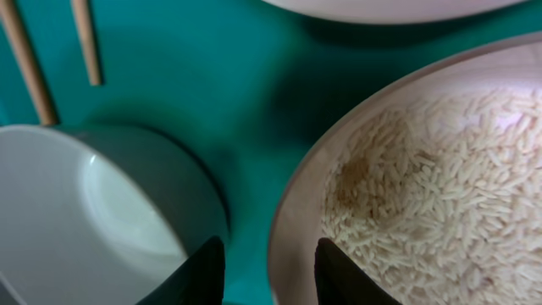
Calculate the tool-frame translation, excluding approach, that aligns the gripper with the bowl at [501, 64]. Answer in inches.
2.5 inches right and 2.4 inches up
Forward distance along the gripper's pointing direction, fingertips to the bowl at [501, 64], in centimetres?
0.6 centimetres
